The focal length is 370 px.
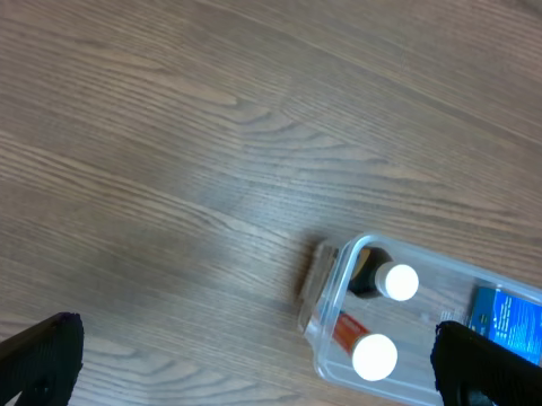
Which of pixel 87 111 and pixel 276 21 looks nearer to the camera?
pixel 87 111

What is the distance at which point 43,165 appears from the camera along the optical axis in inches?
13.83

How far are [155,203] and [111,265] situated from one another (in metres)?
0.076

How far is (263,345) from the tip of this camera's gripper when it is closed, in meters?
0.324

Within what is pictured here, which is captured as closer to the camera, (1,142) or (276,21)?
(1,142)

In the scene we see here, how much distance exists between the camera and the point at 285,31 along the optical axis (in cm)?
40.7

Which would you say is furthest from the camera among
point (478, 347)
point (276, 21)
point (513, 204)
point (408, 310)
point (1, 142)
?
point (513, 204)

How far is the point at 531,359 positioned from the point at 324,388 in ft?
0.779

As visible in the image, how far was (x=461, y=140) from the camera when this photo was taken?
452 mm

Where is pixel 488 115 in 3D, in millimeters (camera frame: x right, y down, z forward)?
(268, -108, 461)

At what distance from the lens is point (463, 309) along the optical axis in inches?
17.66

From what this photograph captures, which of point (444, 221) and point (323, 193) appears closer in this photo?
point (323, 193)

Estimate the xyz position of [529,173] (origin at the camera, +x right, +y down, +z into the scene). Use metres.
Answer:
(0.326, -0.038, 0.472)

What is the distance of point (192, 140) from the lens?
383 millimetres

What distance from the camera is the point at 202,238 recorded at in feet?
1.258

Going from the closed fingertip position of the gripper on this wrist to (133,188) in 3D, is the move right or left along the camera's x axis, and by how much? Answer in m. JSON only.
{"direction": "left", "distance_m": 0.136}

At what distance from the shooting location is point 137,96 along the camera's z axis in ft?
1.219

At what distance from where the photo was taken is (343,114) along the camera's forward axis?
42.0 cm

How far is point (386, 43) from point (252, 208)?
9.85 inches

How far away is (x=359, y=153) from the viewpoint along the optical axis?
0.423 meters

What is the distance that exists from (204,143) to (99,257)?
15.8cm

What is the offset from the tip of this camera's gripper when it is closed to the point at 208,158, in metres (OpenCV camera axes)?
(-0.062, -0.081, 0.291)

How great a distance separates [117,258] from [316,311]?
8.01 inches

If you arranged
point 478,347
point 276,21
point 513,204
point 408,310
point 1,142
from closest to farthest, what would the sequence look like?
point 478,347 → point 1,142 → point 276,21 → point 408,310 → point 513,204

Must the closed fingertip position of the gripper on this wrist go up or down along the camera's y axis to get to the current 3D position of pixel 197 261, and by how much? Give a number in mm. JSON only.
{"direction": "down", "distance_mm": 27}

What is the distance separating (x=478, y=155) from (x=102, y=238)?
44.4 cm

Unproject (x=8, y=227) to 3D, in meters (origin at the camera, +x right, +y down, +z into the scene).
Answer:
(-0.255, 0.024, 0.344)
